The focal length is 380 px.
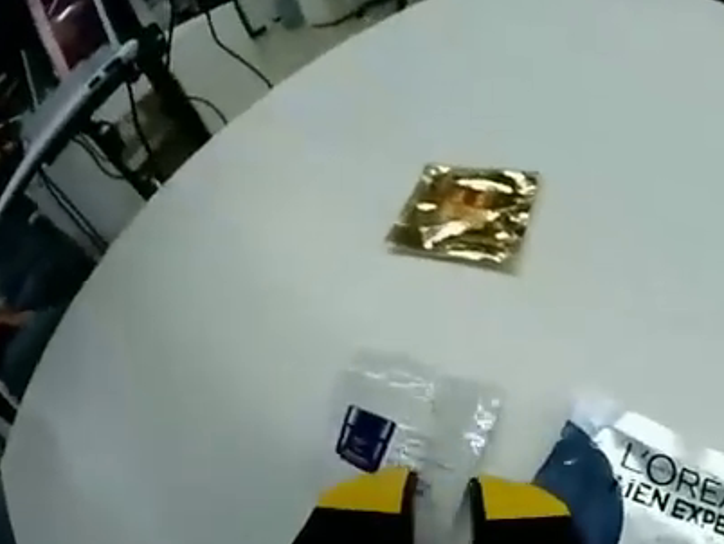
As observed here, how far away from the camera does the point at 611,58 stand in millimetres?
239

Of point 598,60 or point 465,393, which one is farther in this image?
point 598,60

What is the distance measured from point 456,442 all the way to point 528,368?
39 millimetres

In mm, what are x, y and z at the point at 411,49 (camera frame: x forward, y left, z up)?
(331, -39, 222)

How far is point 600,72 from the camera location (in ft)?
0.750

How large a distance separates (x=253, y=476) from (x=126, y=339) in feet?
0.489

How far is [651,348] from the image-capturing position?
0.376 ft

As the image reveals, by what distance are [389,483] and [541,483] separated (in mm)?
52

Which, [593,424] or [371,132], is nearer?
[593,424]

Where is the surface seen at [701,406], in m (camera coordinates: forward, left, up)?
(0.093, -0.124, -0.049)

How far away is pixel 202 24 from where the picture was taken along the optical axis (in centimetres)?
132.9

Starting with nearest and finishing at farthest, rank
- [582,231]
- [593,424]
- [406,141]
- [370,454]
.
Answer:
[593,424], [370,454], [582,231], [406,141]

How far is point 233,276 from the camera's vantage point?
8.54 inches

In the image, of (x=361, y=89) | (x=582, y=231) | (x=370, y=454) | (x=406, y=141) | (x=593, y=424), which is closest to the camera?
(x=593, y=424)

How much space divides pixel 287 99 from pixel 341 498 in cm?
34.7

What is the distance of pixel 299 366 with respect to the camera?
0.545 ft

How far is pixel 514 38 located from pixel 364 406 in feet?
1.138

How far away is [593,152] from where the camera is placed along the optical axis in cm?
18.2

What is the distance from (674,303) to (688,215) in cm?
5.8

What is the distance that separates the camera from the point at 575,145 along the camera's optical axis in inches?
7.45

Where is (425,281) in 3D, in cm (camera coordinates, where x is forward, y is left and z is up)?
(16.9, -2.9, -0.4)

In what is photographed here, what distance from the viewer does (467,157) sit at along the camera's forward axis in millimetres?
208

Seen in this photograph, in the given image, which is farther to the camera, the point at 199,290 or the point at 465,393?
the point at 199,290
